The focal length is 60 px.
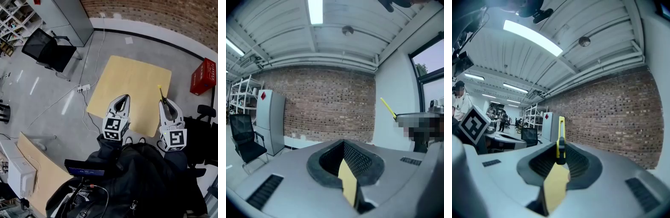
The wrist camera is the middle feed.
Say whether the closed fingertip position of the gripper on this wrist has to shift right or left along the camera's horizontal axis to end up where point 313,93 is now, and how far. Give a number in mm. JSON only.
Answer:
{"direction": "left", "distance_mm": 598}

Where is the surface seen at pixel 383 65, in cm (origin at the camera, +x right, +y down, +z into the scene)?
(131.2, -124.6, 129.5)

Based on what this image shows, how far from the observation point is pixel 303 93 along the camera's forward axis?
163.2cm

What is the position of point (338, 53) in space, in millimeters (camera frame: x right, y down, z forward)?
(48, -1604, 1492)

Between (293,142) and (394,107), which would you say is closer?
(394,107)

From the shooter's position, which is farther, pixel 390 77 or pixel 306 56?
pixel 306 56

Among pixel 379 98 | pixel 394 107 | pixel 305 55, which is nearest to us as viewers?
pixel 394 107

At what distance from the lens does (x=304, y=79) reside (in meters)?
1.645

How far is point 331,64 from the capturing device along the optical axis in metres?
1.614

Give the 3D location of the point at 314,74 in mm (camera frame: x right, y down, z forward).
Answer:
(-593, -951, 1656)

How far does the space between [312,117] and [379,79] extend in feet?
7.013

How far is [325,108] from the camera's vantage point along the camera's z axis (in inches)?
64.40

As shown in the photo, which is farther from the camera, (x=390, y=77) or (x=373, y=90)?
(x=373, y=90)

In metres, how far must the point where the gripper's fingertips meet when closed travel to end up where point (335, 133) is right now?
1.619

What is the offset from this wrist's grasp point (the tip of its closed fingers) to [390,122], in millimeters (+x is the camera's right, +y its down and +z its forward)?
(1163, 249, 977)

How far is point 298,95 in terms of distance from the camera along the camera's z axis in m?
1.627

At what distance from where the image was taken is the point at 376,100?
5.342 ft

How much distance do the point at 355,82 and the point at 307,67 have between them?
1.496 m

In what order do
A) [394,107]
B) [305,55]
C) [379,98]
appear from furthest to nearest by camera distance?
[379,98]
[305,55]
[394,107]

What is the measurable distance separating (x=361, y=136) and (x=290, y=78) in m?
2.652

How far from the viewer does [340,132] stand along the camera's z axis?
1.623 meters

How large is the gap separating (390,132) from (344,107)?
1243 mm

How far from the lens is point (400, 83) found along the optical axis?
2.716 ft

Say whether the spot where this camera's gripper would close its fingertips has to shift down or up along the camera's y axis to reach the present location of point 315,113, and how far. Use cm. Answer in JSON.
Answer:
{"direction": "down", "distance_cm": 7.3}

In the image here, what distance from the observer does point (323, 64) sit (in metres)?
1.661

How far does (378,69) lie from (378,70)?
5.9 centimetres

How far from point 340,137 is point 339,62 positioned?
6.447ft
